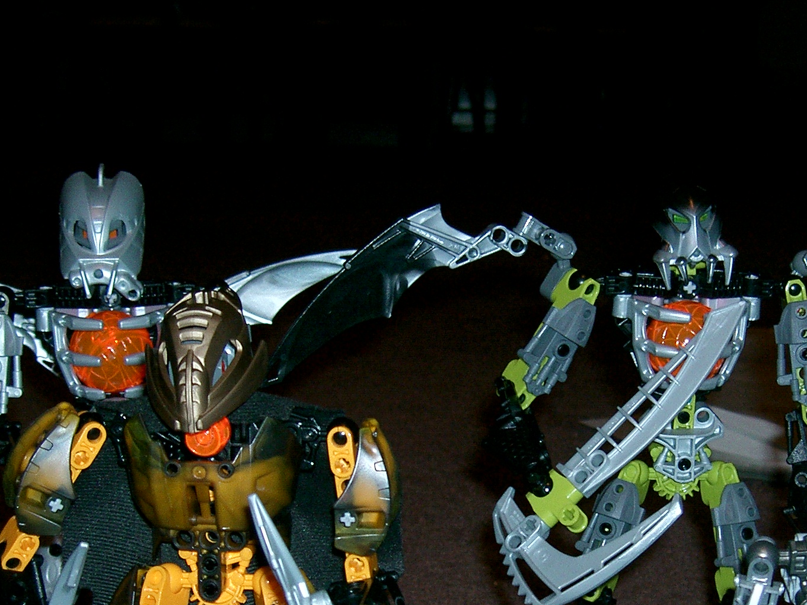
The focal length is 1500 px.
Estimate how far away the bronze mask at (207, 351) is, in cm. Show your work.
Edge pixels: (152, 407), (262, 341)
Actual size ≈ 3.9 cm
Apparent size = √((262 - 152)² + (407 - 341)²) = 128 px
Distance from the camera = focal length · actual size / apparent size = 1500 · 3.9 / 128 = 45.7 cm
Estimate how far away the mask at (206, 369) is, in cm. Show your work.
Edge pixels: (153, 410), (264, 342)
Actual size ≈ 4.0 cm
Apparent size = √((264 - 153)² + (410 - 342)²) = 130 px
Distance from the camera = focal length · actual size / apparent size = 1500 · 4.0 / 130 = 46.2 cm
